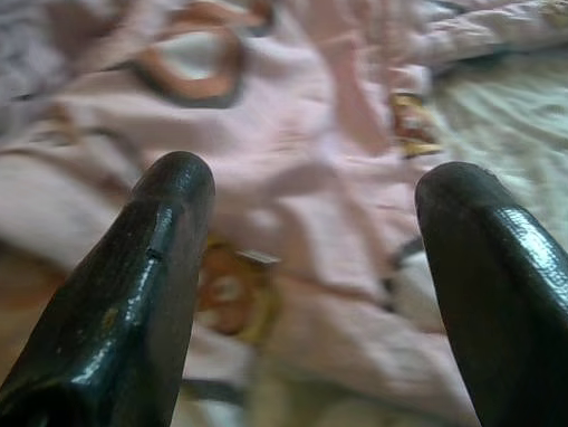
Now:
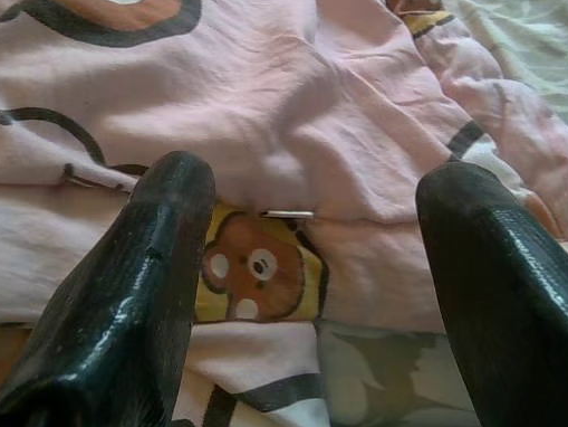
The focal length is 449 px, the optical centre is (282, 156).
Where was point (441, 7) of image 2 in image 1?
[434, 142]
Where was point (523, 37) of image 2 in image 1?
hidden
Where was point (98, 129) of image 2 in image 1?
[145, 155]
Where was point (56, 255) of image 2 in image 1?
[88, 227]
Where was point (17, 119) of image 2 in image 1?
[97, 133]
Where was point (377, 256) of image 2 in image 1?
[316, 311]
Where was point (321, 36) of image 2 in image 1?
[329, 138]
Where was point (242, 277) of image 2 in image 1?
[209, 293]
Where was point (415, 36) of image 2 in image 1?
[405, 158]
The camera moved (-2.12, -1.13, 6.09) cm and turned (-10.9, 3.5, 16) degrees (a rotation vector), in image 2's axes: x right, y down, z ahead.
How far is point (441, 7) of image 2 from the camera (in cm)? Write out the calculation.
Match in image 1: (434, 142)
Lens distortion: small
With the camera's turn undone = (434, 142) rotated by (10.9, -3.5, -16) degrees = (387, 18)
Disparity in x = 387 − 441 = -54 px
Pixels from centre = 387 − 282 = 105 px
Depth = (focal length × move right − pixels from centre × move ahead) / disparity = (449 × (-2.12) − 105 × 6.09) / (-54) = (-951.88 − 639.45) / (-54) = -1591.33 / (-54) = 29.5 cm
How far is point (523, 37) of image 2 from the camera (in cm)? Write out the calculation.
Match in image 1: hidden, so can't triangulate
Depth by eye ≈ 28.7 cm
